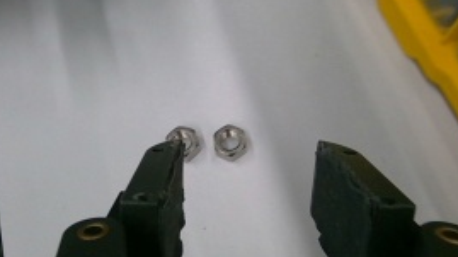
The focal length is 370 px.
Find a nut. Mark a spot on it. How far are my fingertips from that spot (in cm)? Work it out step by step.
Where the fingertips would meet: at (241, 169), depth ≈ 11.2 cm
Nut: at (232, 138), depth ≈ 25.8 cm
Ahead = object depth − fingertip depth = 25.8 − 11.2 = 14.6 cm
Right of the fingertips ≈ 0.6 cm
Down from the fingertips ≈ -1.1 cm
Distance = √(ahead² + right² + down²) = √(14.6² + 0.6² + (-1.1)²) = 14.7 cm
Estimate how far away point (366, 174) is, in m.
0.08
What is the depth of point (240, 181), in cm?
24.7
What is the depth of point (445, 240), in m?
0.07
